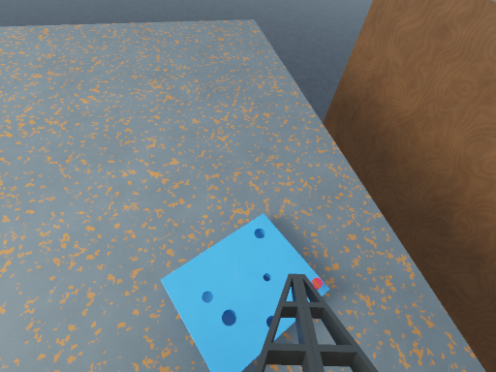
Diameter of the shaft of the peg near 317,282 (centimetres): 0.9
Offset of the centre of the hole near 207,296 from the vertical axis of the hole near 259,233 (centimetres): 7.9
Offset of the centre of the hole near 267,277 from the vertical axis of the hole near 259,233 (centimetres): 4.5
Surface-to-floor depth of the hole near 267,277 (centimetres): 0.9
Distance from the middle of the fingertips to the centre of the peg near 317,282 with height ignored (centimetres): 5.0
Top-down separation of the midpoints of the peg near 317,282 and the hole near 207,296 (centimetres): 9.9
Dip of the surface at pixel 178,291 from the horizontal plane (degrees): 0
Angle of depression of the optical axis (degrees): 54
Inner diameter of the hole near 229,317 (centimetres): 1.3
